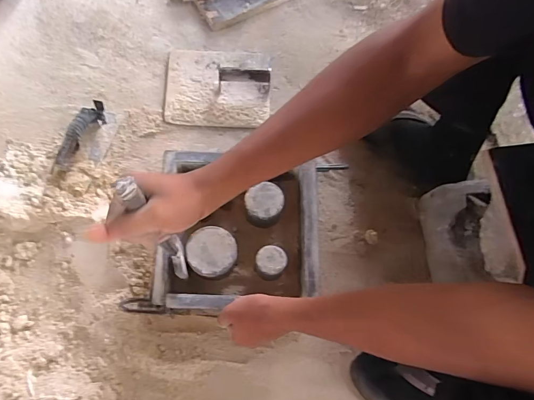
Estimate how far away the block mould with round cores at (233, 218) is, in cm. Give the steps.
Endpoints: (156, 248), (318, 247)
Actual span ≈ 25.1 cm
Apparent span = √((318 − 156)² + (248 − 247)²) = 162 px
Focal length ≈ 370 px
Depth = focal length × actual span ÷ apparent span = 370 × 25.1 ÷ 162 = 57.3 cm
